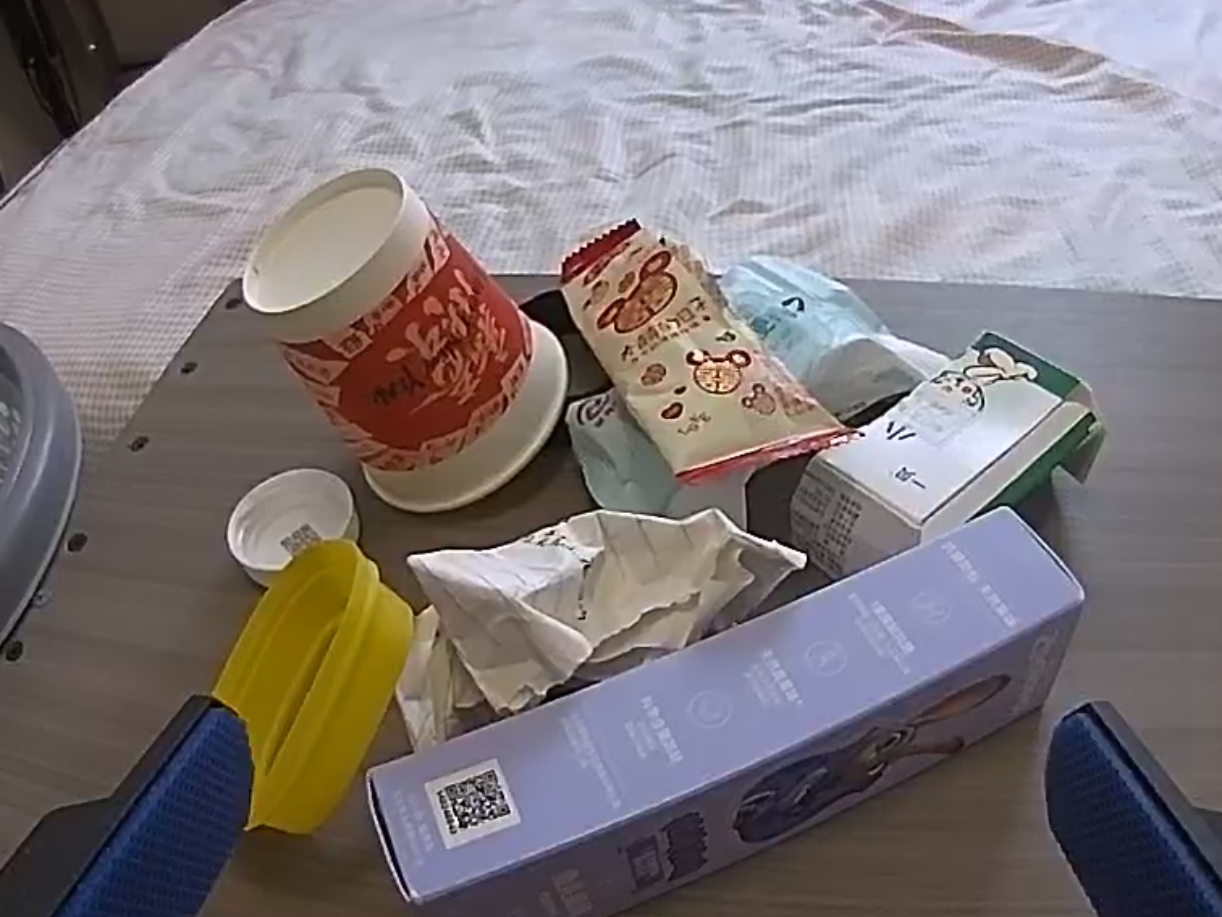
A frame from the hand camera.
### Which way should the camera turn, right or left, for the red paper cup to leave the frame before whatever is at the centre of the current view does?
right

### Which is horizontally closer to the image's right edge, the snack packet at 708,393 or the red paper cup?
the snack packet

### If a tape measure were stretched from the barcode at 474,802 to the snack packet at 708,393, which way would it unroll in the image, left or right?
right

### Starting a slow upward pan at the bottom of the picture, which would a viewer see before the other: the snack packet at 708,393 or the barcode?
the barcode

